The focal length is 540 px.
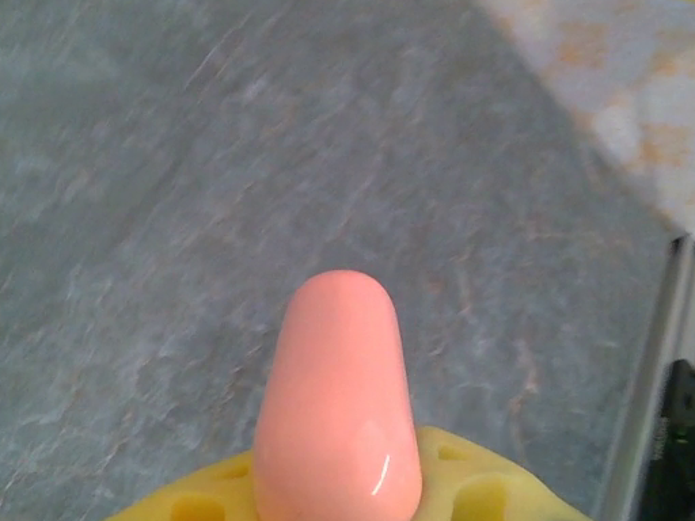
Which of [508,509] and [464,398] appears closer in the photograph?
[508,509]

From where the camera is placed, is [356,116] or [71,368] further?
[356,116]

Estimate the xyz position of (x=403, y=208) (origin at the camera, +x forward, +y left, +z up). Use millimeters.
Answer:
(352, -37, 34)

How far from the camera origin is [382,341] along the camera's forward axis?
80 millimetres

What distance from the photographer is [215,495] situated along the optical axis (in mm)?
71

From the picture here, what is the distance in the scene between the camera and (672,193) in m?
0.609

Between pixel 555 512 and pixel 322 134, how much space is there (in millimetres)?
300

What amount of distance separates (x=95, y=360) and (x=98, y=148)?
102 mm

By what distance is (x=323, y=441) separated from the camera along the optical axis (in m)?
0.062

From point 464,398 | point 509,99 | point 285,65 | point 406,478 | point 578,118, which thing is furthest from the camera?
point 578,118

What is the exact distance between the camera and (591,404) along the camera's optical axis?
1.224 feet

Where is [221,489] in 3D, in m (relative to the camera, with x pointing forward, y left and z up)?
(0.072, 0.017, -0.031)

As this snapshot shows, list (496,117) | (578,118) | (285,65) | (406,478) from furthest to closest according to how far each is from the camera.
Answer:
(578,118), (496,117), (285,65), (406,478)

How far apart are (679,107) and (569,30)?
5.52 inches

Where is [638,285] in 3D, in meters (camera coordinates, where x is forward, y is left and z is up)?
(0.491, -0.265, -0.023)

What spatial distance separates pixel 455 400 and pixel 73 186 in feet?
0.742

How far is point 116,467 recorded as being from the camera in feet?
0.636

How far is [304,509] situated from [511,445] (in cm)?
28.4

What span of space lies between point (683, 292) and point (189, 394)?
51.1 centimetres

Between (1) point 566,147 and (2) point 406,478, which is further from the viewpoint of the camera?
(1) point 566,147

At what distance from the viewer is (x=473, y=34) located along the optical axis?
52.9 centimetres

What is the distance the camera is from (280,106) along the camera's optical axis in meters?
0.329

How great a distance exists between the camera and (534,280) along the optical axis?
40.0 centimetres
